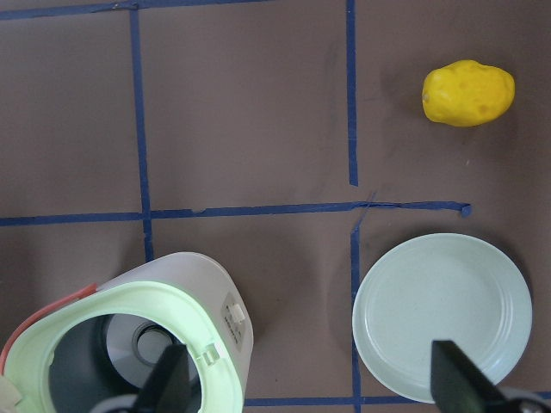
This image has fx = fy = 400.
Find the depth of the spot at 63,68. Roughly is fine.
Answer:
46 centimeters
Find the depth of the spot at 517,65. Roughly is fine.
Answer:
44 centimeters
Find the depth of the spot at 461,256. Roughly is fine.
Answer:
45 centimeters
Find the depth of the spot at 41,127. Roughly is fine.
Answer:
47 centimeters
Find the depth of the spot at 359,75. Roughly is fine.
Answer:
45 centimeters
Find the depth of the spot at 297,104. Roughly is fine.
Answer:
45 centimeters
